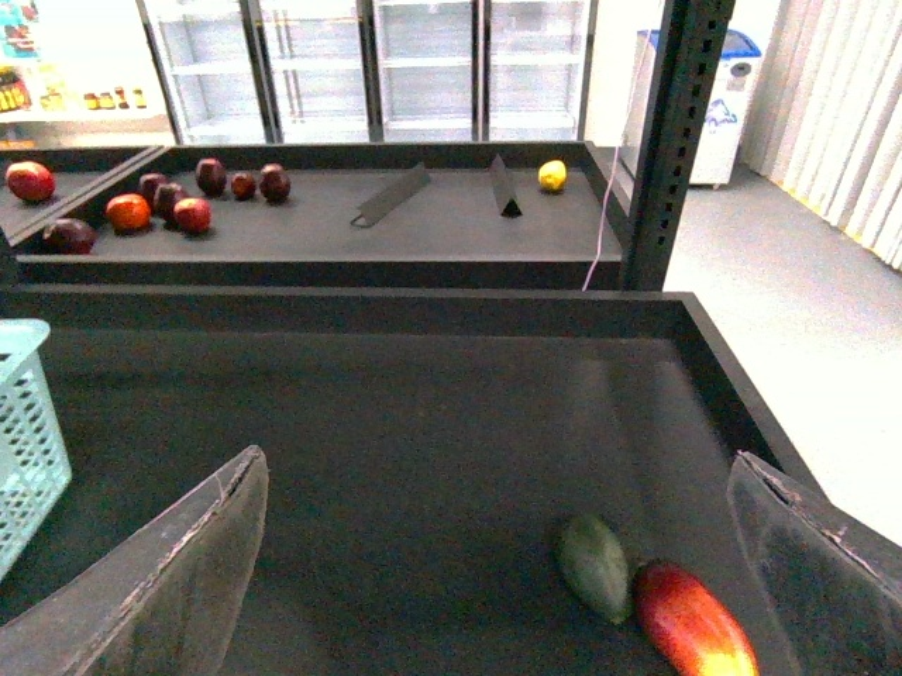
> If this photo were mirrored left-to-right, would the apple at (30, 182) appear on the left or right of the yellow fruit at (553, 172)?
Right
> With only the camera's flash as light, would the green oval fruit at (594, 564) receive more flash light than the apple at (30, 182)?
Yes
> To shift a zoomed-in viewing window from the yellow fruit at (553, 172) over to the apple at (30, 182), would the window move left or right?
Left
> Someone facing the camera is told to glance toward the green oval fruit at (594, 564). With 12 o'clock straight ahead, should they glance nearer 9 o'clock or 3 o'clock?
9 o'clock
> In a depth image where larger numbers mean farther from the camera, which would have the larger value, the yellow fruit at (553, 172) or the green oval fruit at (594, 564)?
The yellow fruit
